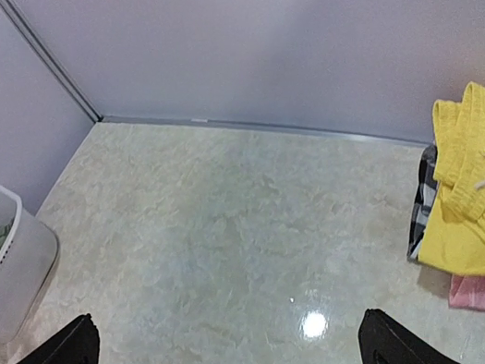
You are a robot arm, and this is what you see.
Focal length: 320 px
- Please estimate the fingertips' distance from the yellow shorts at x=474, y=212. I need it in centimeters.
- 32.1 centimetres.
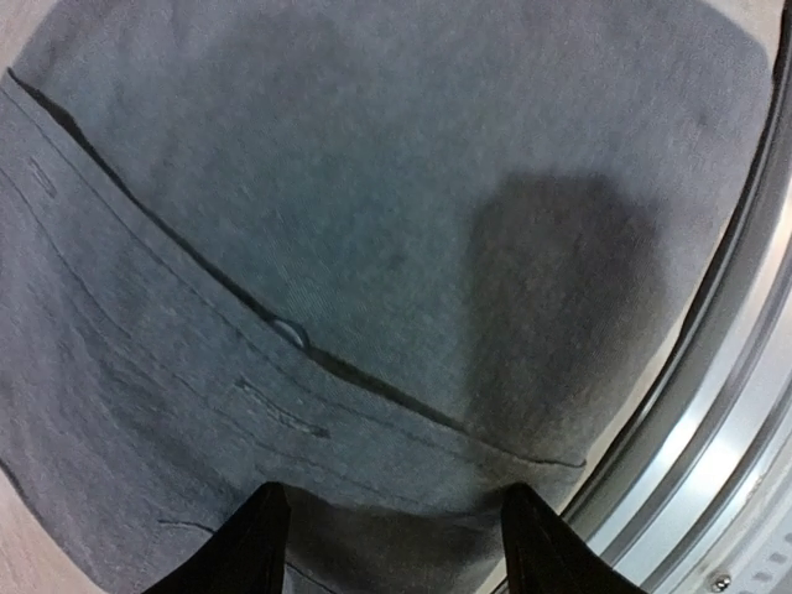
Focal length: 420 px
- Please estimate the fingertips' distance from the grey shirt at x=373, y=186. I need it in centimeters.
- 7.4 centimetres.
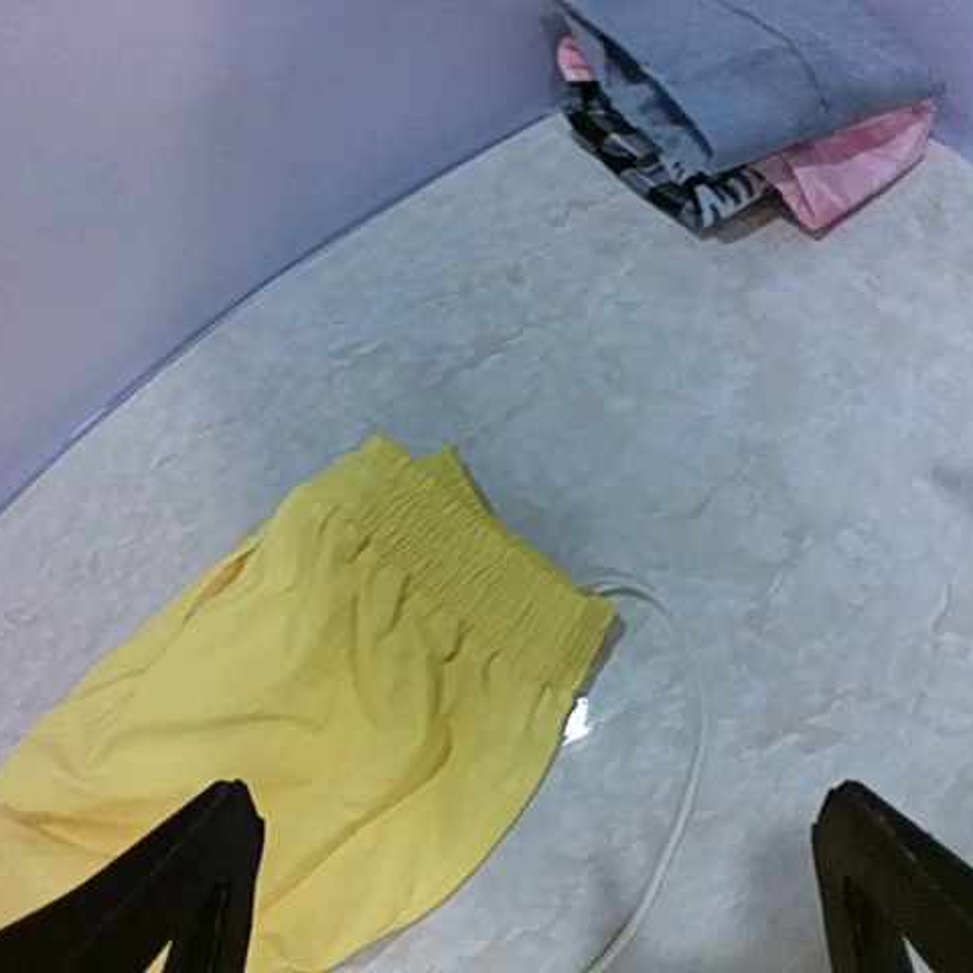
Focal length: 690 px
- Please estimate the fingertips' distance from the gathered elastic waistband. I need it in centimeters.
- 25.1 centimetres.
